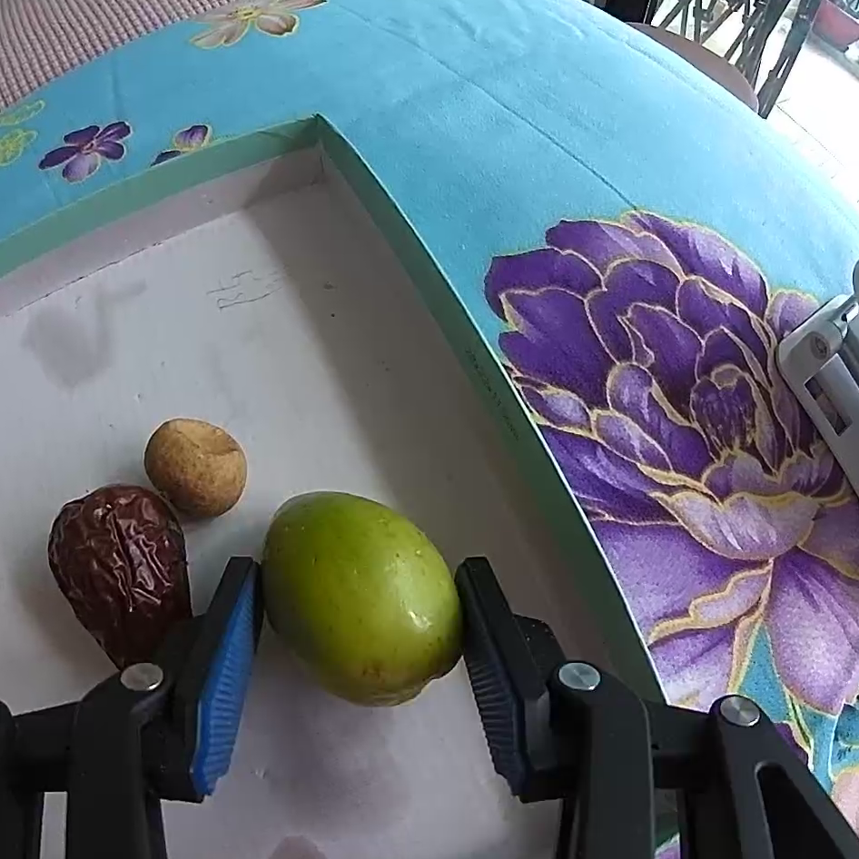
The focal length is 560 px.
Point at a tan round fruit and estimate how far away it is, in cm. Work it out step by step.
Pixel: (192, 459)
Endpoints: (159, 427), (235, 503)
Size in pixels = sqrt((235 - 159)^2 + (503 - 427)^2) = 107 px
Real size: about 2.7 cm
Depth = focal length * real size / size in pixels = 560 * 2.7 / 107 = 14.1 cm
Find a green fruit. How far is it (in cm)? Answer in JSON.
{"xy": [358, 590], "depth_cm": 10.1}
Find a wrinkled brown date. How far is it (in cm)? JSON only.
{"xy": [116, 545], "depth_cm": 11.8}
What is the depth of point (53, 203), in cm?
20.4
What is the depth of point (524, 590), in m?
0.134
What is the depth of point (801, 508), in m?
0.136
